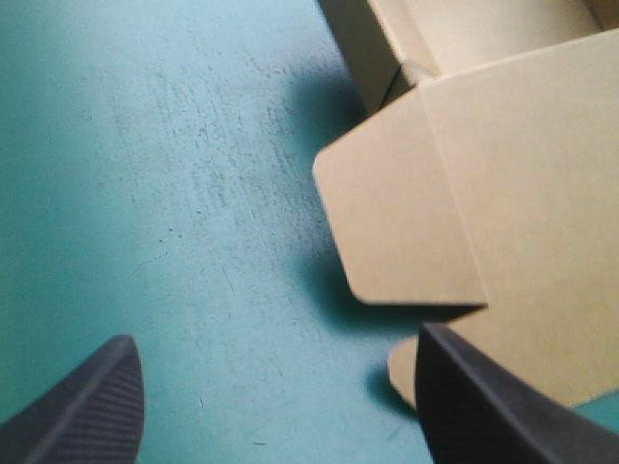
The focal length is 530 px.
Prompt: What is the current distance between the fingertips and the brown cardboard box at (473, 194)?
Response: About 0.233 m straight-line.

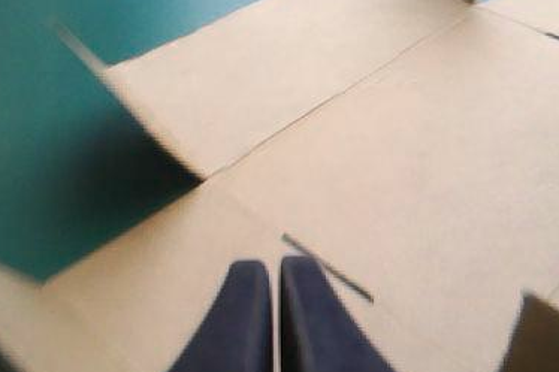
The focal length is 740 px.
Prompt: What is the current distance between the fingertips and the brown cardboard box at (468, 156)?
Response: About 0.346 m straight-line.

